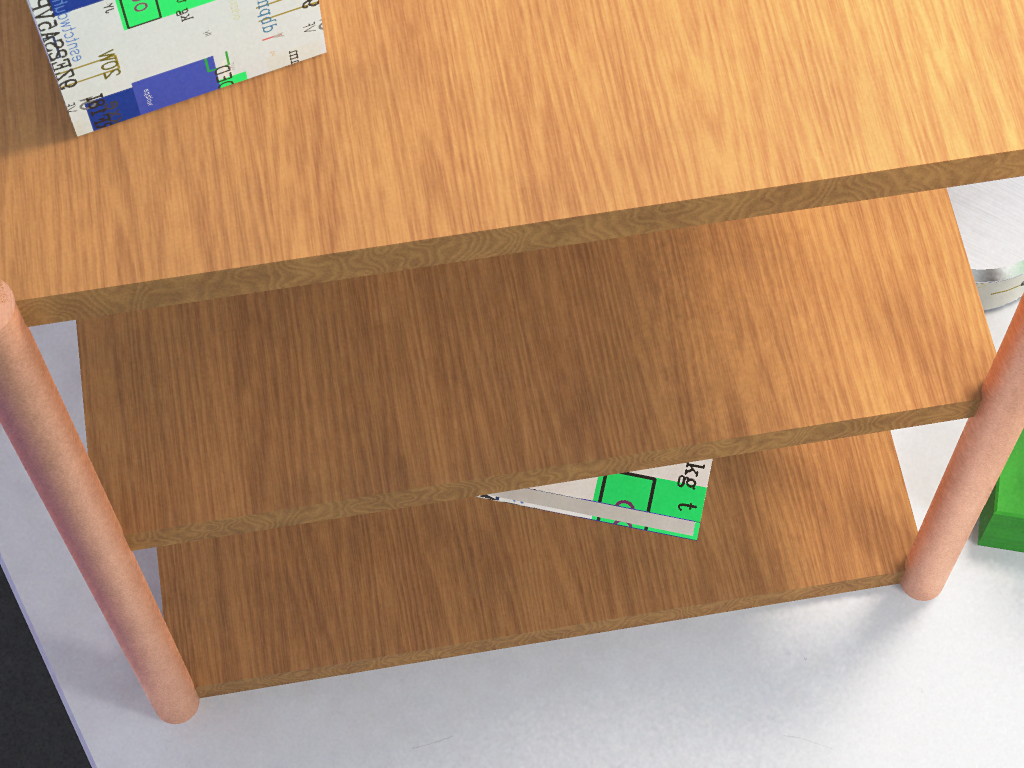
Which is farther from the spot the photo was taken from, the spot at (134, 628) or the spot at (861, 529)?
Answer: the spot at (861, 529)
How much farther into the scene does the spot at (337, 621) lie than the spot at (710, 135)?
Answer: about 0.287m
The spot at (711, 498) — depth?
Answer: about 0.886m
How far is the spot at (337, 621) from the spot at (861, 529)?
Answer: about 0.221m
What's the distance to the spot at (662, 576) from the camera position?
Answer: about 0.871m
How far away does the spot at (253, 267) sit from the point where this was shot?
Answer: about 0.561m
